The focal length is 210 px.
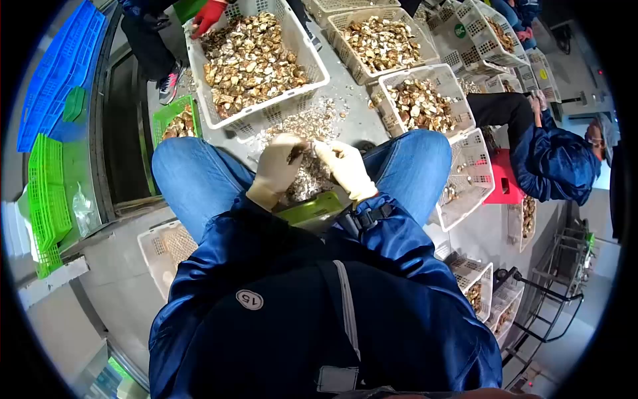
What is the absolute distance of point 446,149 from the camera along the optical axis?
1.187 ft

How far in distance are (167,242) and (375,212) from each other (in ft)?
2.969

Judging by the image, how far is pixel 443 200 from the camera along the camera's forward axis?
90.3 centimetres

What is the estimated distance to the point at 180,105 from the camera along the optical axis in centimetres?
69.0

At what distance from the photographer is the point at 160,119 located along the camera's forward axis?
25.41 inches

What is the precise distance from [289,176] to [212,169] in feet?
0.522

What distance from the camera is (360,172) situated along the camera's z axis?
0.387 metres

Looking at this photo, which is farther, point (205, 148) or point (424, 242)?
point (205, 148)

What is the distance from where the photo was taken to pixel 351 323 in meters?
0.169

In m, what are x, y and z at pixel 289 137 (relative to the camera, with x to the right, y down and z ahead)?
(-0.043, -0.096, 0.348)

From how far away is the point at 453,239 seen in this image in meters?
0.999

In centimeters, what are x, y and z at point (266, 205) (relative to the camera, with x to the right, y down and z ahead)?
(-8.3, 2.2, 35.8)

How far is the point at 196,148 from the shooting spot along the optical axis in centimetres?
36.8

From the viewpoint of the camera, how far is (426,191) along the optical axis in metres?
0.373

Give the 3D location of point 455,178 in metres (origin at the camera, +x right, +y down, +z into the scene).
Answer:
(0.754, -0.077, 0.898)

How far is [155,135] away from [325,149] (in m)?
0.742

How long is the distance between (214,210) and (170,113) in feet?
2.119

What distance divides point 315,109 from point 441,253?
3.241ft

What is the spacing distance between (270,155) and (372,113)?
0.656 m
